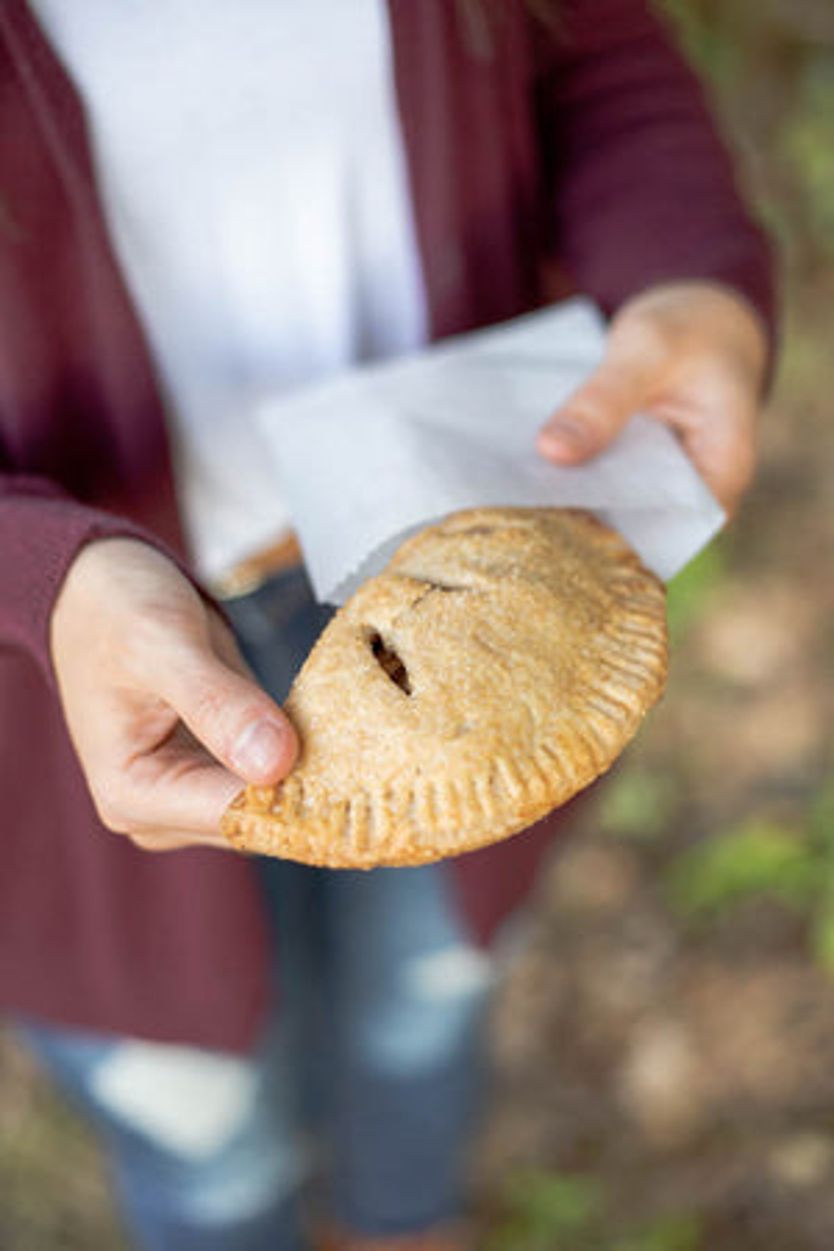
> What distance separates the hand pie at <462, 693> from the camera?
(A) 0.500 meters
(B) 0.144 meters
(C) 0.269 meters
A
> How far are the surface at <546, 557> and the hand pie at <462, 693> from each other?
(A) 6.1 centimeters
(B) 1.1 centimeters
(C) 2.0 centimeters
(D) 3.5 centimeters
A
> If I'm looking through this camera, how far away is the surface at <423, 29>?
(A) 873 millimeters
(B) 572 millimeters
B
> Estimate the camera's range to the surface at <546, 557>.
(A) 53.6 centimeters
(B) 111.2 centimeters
A
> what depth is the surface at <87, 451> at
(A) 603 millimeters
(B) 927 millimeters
A
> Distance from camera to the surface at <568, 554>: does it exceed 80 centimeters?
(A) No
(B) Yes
A
